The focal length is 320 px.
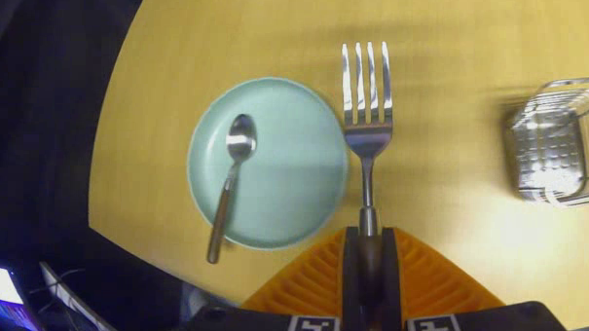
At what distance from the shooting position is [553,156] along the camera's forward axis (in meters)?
0.22

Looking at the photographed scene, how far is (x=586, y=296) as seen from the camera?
18.9cm

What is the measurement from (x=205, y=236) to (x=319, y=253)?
32.0cm

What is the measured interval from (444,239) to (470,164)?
0.287 feet

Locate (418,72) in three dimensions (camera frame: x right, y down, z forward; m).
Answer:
(0.128, -0.111, 0.302)

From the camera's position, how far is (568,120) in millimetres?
215

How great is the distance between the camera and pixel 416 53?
305mm

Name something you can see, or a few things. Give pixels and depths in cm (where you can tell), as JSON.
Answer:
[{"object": "spoon", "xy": [229, 173], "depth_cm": 38.0}, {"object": "worktop", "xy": [444, 18], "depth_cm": 29.2}, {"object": "fork", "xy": [364, 110]}, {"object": "wire cutlery holder", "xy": [571, 139]}, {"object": "plate", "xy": [289, 173], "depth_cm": 35.6}]

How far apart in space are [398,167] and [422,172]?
24mm

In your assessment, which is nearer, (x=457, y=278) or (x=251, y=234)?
(x=457, y=278)

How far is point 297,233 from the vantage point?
13.11 inches

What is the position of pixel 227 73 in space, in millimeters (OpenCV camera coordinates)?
(-99, -141, 425)

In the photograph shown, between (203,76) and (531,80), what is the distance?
428 mm

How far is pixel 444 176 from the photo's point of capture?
27.8cm

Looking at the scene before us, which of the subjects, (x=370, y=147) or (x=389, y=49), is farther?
(x=389, y=49)

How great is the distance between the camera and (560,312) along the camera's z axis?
0.20 metres

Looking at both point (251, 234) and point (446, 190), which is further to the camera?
point (251, 234)

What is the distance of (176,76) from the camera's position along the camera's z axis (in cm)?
47.8
